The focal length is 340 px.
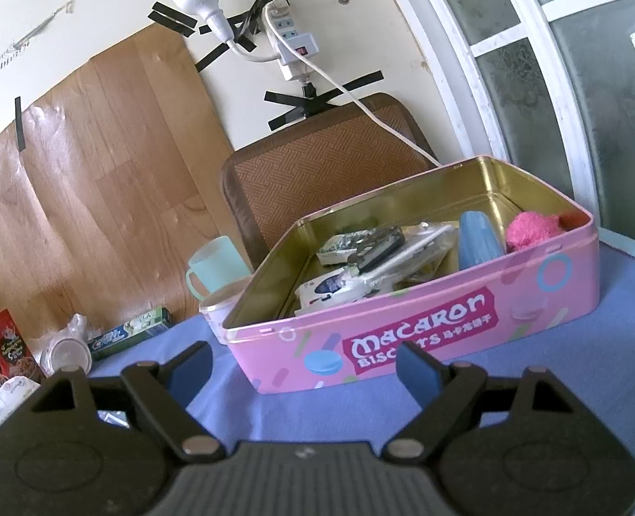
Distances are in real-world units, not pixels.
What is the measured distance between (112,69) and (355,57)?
0.468 metres

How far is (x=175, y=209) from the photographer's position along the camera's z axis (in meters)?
0.597

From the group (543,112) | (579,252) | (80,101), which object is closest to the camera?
(579,252)

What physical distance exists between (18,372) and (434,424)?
29.59 inches

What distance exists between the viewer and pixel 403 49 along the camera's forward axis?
1.891 ft

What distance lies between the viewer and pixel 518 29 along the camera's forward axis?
36.6 cm

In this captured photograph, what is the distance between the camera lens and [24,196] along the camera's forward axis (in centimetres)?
53.2

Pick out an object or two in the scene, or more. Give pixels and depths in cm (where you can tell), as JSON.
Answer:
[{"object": "window", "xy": [591, 82]}, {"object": "pink fluffy toy", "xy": [533, 231], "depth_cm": 22.9}]

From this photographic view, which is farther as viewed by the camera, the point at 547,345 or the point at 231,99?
the point at 231,99

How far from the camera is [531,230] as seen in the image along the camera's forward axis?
0.230 metres

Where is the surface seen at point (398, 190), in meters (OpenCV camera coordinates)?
(0.120, -0.100, 0.494)

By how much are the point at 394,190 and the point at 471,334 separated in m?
0.317

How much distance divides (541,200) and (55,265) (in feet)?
2.753

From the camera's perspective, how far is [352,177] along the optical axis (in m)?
0.585

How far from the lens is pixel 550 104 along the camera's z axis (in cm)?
39.6

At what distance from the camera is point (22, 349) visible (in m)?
0.492

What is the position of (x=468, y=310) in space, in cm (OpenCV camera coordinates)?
(9.9, 3.4, 21.0)

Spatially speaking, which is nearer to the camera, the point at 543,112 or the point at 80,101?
the point at 543,112
